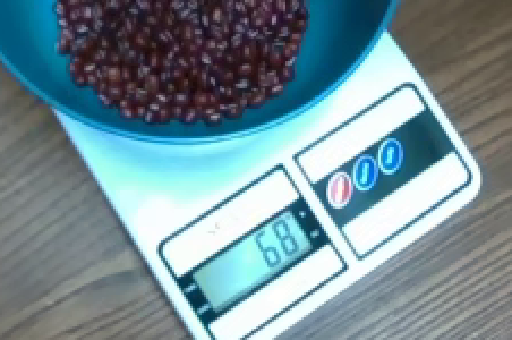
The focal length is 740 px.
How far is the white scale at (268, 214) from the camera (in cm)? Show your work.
Real size: about 15.2 cm
Edges: (138, 246), (416, 72)
Apparent size = sqrt((416 - 138)^2 + (246 - 72)^2) = 328 px
Distance from the camera = focal length * real size / apparent size = 740 * 15.2 / 328 = 34.3 cm
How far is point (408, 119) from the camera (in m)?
0.34
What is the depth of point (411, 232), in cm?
33.5
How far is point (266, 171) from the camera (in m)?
0.33
